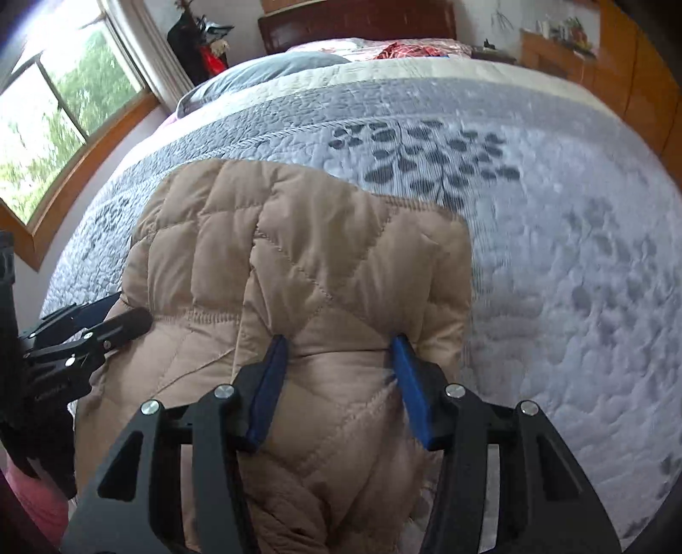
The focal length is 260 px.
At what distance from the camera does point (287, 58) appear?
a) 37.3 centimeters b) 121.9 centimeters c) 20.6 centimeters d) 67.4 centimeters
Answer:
d
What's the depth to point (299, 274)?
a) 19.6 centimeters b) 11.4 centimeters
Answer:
b
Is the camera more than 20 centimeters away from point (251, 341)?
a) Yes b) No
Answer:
b
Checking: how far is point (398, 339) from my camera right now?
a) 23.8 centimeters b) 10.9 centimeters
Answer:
b
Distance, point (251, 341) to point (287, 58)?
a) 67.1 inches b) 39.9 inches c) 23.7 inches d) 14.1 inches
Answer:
b
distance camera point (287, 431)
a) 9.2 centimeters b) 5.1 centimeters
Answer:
a
